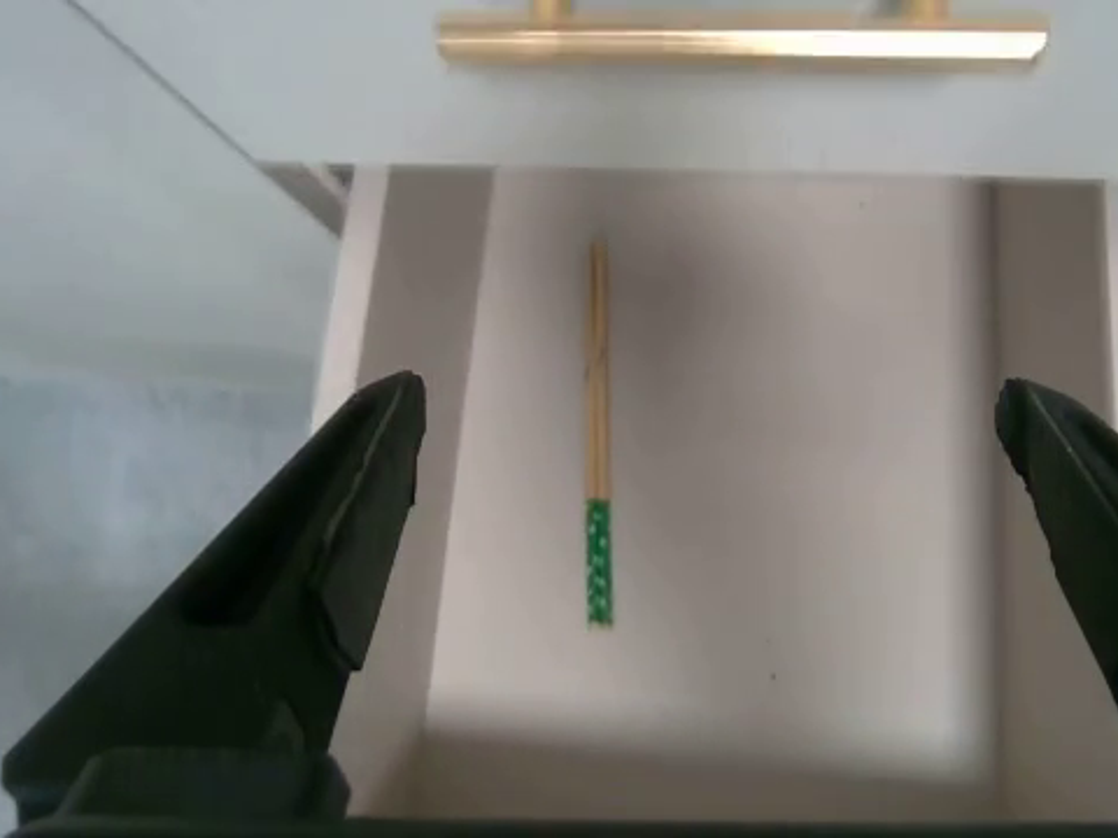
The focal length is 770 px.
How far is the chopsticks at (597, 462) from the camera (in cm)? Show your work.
Physical size ≈ 22.9 cm
Opposite edges: (594, 243), (600, 627)
Size in pixels = √((600 − 594)² + (627 − 243)²) = 384 px
Distance = focal length × physical size ÷ size in pixels = 770 × 22.9 ÷ 384 = 45.9 cm
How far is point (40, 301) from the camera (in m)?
0.44
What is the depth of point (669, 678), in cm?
43.6
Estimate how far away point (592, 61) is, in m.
0.20
